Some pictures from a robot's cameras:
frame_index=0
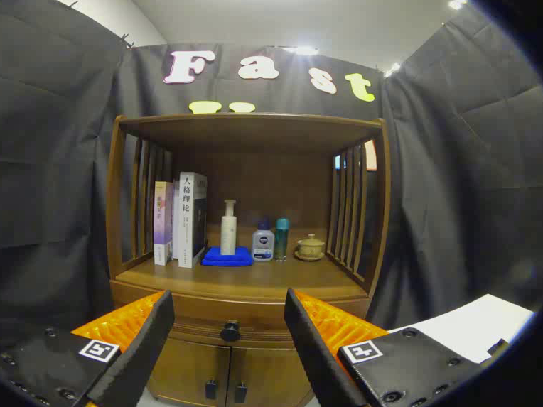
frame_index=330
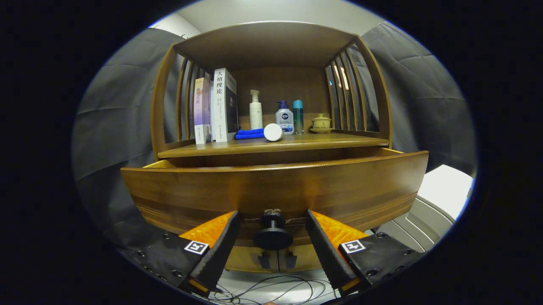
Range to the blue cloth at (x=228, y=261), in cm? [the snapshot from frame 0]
58.0 centimeters
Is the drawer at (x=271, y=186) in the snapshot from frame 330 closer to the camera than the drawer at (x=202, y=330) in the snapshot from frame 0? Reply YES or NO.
YES
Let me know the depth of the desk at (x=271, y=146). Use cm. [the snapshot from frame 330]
24.4 centimeters
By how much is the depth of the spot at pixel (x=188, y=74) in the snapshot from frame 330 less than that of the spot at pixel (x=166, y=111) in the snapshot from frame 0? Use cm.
73.7 centimeters
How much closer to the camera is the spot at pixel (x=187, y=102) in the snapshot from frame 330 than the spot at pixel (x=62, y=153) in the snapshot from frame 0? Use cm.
34.1 centimeters
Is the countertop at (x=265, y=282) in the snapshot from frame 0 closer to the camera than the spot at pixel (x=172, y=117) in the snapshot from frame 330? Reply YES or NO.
YES
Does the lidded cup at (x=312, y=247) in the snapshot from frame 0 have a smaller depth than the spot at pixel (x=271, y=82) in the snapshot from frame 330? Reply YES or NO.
NO
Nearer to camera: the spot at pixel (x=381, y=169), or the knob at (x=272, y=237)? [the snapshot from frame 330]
The knob at (x=272, y=237)
